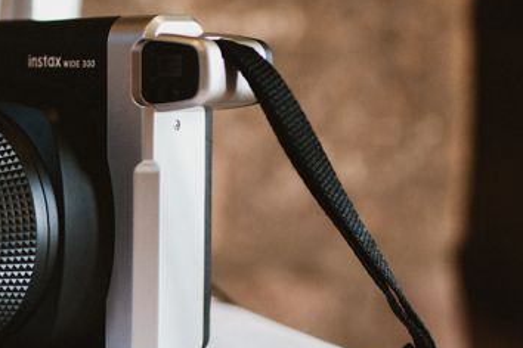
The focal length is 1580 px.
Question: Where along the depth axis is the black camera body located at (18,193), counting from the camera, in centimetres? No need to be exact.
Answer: 52cm

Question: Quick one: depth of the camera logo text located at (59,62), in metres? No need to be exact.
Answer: 0.55m

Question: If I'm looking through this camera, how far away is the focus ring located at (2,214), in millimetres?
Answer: 513mm

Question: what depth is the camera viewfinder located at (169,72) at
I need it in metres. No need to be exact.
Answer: 0.53m

